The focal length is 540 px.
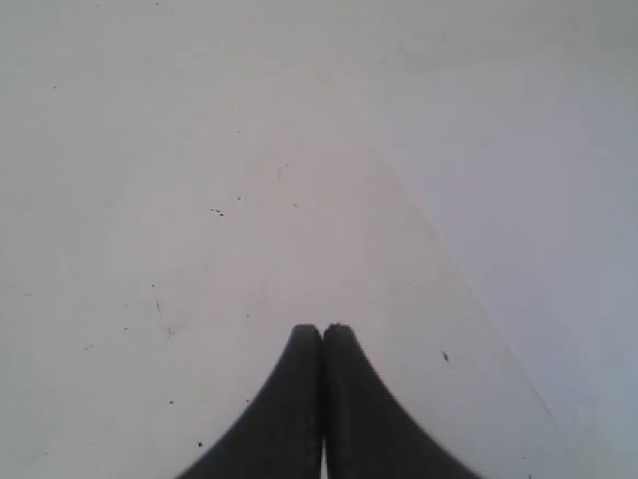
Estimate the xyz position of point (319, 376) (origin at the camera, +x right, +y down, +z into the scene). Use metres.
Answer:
(0.000, 0.023, 0.093)

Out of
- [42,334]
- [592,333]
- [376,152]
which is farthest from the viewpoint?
[376,152]

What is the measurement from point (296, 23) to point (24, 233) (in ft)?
0.96

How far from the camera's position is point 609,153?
375mm

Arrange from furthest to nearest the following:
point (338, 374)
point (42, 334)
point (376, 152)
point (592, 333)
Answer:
point (376, 152) > point (592, 333) > point (42, 334) > point (338, 374)

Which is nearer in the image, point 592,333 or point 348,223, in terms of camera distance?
point 592,333

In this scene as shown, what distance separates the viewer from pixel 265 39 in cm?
44.9

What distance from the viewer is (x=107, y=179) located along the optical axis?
1.051 feet

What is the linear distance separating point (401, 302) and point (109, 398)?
14.1 cm

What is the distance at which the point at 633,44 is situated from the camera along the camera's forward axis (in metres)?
0.49

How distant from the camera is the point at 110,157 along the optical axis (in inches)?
13.16

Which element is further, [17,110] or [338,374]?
[17,110]

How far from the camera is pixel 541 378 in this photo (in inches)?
10.01

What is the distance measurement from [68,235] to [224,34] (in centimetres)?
23.8

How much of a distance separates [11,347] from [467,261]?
8.94 inches

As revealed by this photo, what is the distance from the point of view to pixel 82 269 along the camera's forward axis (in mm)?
275

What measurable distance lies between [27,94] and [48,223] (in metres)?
0.13

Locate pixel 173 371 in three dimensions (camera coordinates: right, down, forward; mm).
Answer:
(-64, 58, 242)

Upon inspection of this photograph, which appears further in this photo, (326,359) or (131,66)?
(131,66)

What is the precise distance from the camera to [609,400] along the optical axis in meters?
0.25

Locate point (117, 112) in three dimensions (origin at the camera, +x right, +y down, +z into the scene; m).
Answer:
(-0.136, -0.086, 0.366)

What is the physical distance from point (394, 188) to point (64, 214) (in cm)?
19.0

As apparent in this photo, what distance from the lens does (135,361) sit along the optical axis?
0.801 feet
